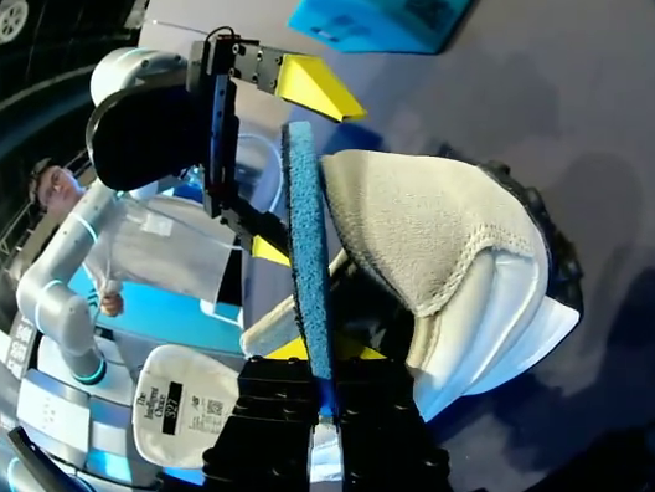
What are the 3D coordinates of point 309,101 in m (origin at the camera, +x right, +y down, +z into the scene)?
(-0.008, -0.064, 0.104)

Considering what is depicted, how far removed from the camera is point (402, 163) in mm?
66

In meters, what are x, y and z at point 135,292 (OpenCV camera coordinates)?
(-1.879, 0.478, 2.039)

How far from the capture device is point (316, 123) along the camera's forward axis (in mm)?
475

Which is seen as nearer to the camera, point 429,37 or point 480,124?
point 480,124

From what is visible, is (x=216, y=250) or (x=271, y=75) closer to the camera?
(x=271, y=75)

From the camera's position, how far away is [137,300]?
2.014 metres

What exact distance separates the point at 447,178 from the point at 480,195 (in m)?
0.011

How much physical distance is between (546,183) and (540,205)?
70 millimetres

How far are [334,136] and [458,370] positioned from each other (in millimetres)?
375

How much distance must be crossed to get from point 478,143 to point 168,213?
99.5 centimetres

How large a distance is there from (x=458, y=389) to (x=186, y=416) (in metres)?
0.152

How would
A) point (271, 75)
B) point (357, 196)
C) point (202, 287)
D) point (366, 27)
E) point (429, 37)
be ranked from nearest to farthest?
point (357, 196), point (271, 75), point (429, 37), point (366, 27), point (202, 287)

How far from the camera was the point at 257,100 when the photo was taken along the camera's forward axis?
5.106 ft

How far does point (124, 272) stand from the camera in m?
0.756

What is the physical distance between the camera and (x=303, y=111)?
59.6cm

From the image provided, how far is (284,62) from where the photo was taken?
0.104m

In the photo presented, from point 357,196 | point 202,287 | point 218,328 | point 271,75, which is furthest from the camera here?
point 218,328

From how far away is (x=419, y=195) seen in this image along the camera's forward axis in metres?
0.061

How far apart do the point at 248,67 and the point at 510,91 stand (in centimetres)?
17.6

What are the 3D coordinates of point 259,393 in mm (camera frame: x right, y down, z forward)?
(-20, 43, 66)

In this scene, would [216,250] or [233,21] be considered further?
[233,21]

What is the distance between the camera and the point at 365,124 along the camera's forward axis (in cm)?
30.2
